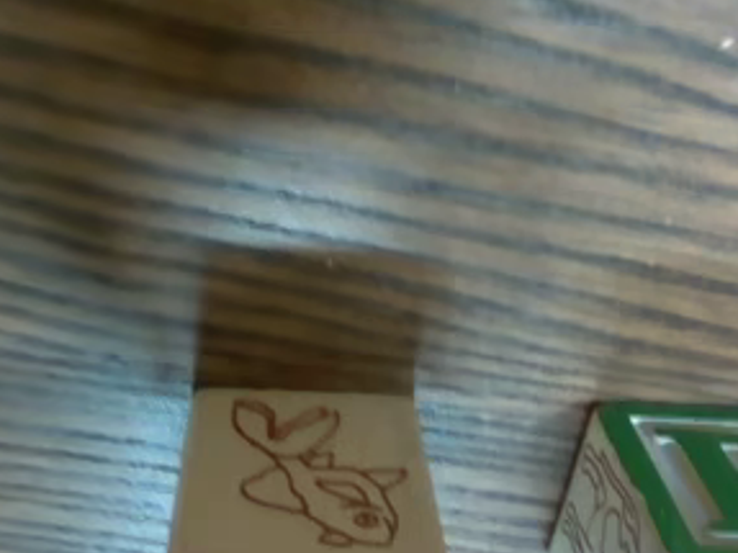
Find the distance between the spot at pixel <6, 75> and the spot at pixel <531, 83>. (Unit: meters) About 0.057m.
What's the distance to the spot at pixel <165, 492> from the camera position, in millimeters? About 117mm.
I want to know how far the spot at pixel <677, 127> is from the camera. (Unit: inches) About 3.8in.
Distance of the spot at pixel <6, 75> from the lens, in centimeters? About 8.8cm.
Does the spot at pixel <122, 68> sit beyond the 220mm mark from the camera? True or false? False.
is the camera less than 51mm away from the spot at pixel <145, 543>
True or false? False.
